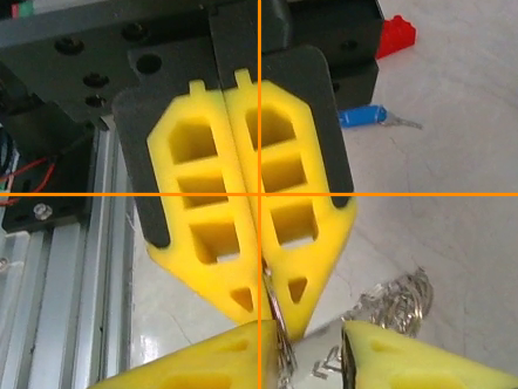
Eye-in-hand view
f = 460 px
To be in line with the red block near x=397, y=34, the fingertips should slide 0.09 m right.
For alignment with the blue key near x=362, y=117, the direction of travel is right.
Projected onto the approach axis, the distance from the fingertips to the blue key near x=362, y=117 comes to 0.33 m.
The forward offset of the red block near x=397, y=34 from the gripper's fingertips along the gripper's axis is 0.43 m.
